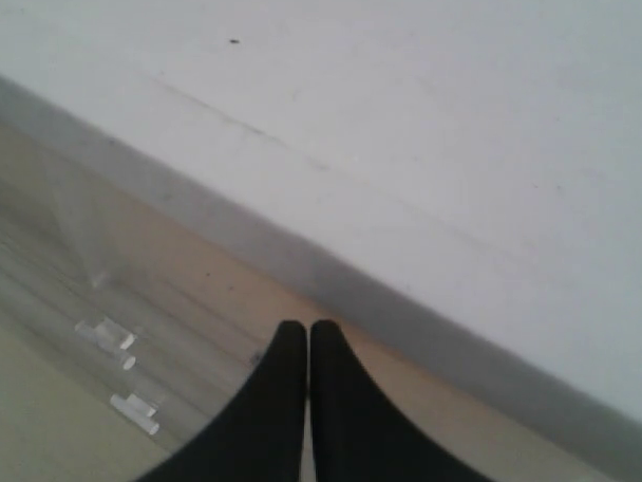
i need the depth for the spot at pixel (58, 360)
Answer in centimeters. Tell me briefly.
The spot at pixel (58, 360) lies at roughly 31.8 cm from the camera.
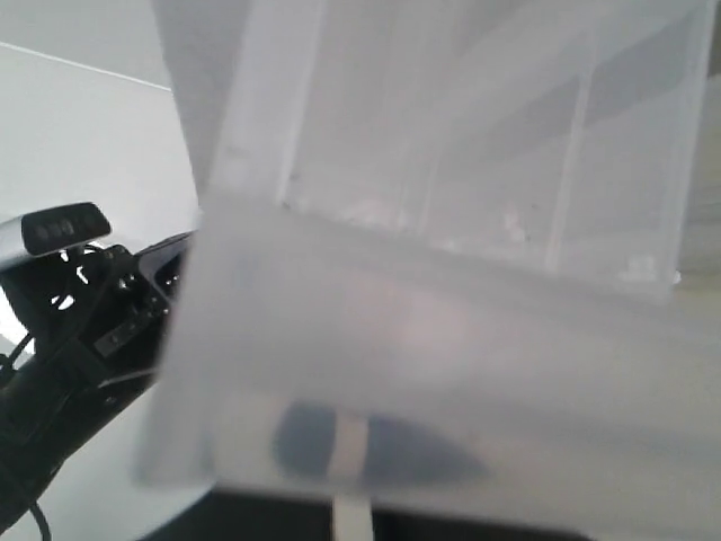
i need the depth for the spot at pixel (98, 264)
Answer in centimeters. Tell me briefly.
The spot at pixel (98, 264) lies at roughly 29.8 cm from the camera.
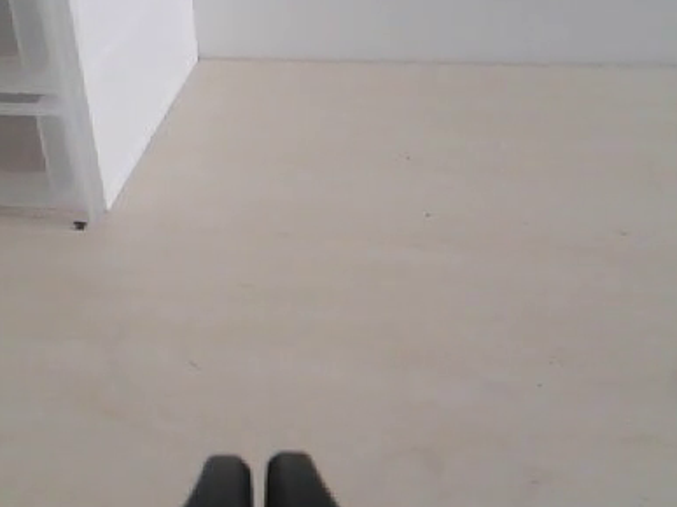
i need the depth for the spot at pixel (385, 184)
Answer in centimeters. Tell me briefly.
The spot at pixel (385, 184) lies at roughly 52.9 cm from the camera.
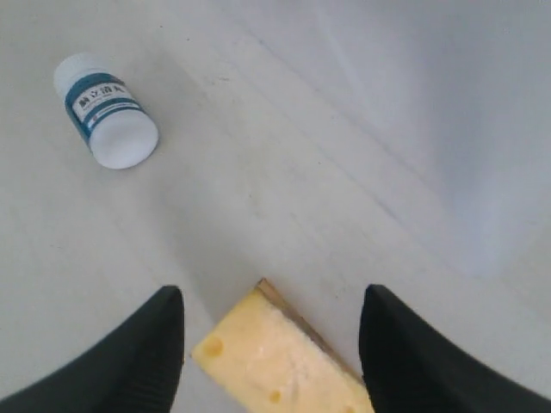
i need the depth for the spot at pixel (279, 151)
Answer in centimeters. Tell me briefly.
The spot at pixel (279, 151) lies at roughly 21.3 cm from the camera.
